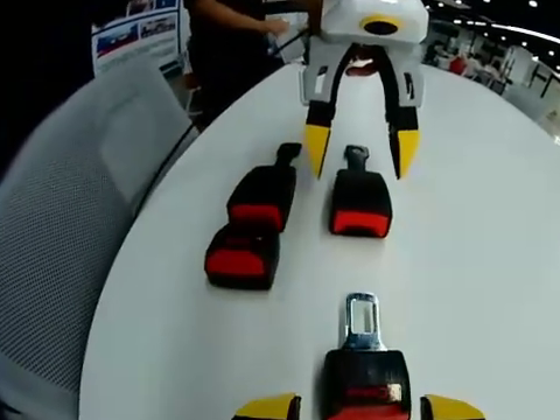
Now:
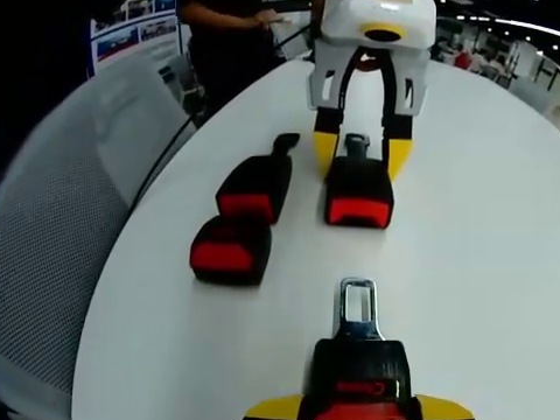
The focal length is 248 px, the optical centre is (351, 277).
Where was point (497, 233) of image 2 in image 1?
[488, 243]
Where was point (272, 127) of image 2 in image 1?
[274, 133]
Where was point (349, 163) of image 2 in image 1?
[350, 176]
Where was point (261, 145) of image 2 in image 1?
[265, 151]
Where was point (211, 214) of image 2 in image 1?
[222, 222]
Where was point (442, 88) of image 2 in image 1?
[438, 92]
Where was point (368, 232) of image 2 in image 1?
[368, 241]
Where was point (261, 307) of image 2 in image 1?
[271, 311]
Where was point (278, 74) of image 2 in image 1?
[277, 78]
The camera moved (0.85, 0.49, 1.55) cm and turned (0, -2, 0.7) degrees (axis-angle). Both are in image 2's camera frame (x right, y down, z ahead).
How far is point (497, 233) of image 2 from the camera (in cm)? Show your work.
Same point in image 1: (488, 243)
Lens distortion: too large to triangulate
Estimated depth ~ 21.1 cm
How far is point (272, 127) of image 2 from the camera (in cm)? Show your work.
Same point in image 1: (274, 133)
Lens distortion: too large to triangulate
Estimated depth ~ 28.3 cm
